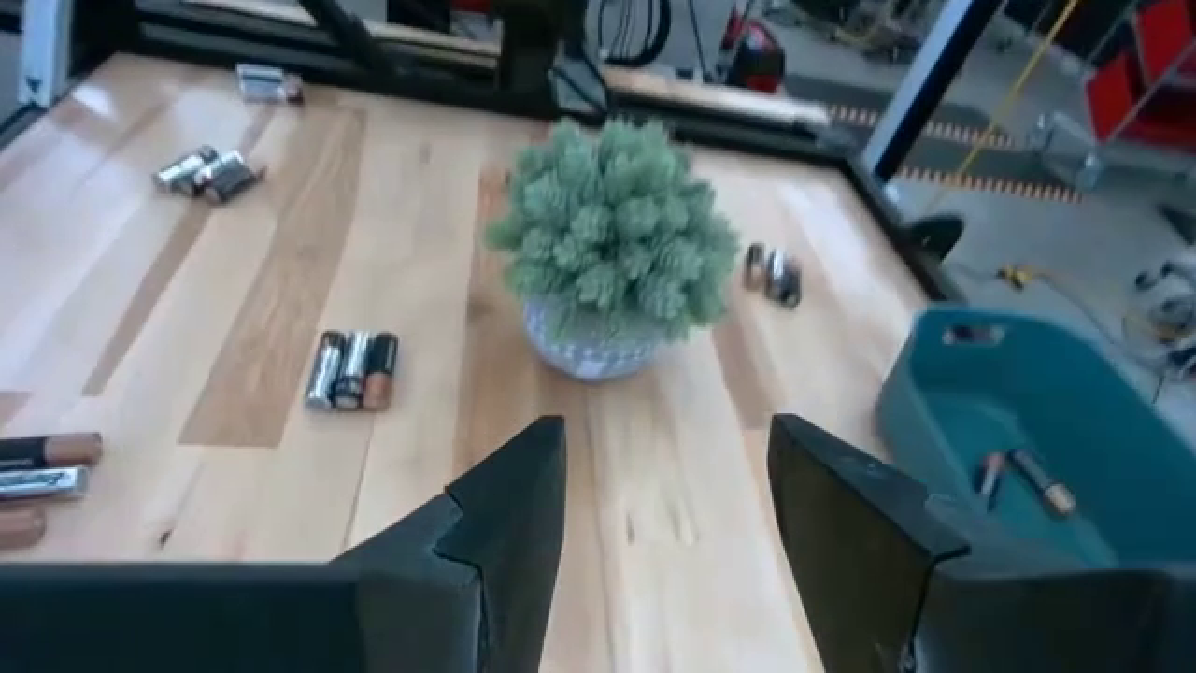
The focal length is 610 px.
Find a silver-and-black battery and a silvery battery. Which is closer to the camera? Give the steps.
Silver-and-black battery: pixel (329, 352), depth ≈ 34.1 cm
Silvery battery: pixel (172, 178), depth ≈ 41.7 cm
Comparison: 34.1 < 41.7
Closer to the camera: silver-and-black battery
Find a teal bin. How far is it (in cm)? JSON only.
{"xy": [1002, 384], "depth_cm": 43.5}
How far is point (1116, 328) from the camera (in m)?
2.335
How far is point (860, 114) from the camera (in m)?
3.291
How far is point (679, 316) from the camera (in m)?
0.312
